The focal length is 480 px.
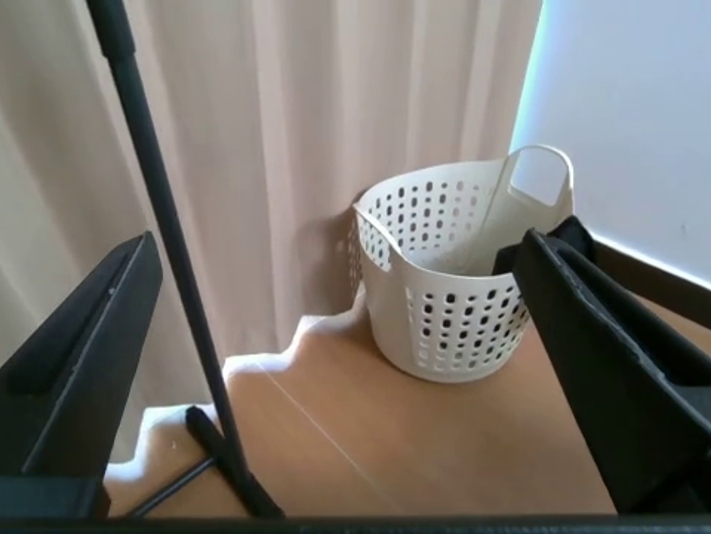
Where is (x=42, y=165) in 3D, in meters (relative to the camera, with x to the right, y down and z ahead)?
(-0.419, -0.136, 0.604)

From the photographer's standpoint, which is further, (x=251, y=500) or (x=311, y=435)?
(x=311, y=435)

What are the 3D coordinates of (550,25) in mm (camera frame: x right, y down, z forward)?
(443, -554, 1158)

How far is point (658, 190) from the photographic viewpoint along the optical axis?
3.777ft

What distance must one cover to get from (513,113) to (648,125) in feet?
0.97

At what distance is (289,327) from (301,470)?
0.31 metres

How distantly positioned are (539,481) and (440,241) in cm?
56.5

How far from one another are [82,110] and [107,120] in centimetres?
3.0

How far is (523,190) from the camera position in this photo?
109.9 cm

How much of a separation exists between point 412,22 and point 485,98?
362 millimetres

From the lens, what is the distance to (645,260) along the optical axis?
123.6cm

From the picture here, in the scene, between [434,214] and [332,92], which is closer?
[332,92]

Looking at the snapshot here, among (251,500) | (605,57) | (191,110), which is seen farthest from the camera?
(605,57)

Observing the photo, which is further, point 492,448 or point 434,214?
point 434,214

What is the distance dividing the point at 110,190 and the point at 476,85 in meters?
0.84

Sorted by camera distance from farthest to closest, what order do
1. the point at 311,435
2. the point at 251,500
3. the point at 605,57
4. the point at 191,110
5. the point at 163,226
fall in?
the point at 605,57 → the point at 311,435 → the point at 251,500 → the point at 191,110 → the point at 163,226

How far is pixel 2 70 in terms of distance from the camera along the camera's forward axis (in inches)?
20.58

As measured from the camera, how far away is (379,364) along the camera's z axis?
1.10 meters

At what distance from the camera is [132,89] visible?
1.270 feet

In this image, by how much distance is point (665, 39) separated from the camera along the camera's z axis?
102.4cm

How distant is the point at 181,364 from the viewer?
88.3cm

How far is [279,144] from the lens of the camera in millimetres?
823

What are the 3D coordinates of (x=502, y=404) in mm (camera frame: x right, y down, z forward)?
(296, 280, 1022)
